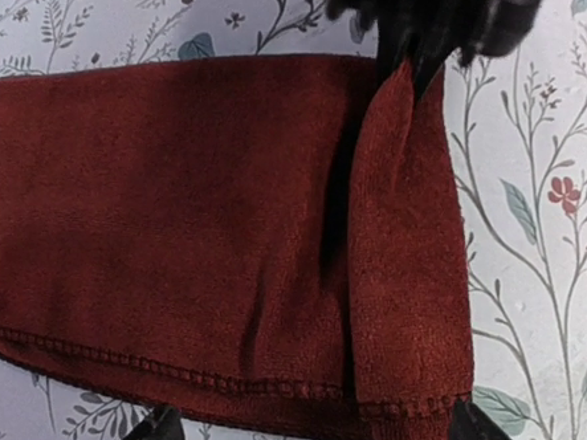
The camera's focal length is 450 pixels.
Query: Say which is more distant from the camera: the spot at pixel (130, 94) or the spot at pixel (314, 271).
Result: The spot at pixel (130, 94).
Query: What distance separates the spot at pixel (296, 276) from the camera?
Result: ~16 cm.
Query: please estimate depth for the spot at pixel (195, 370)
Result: ~15 cm.
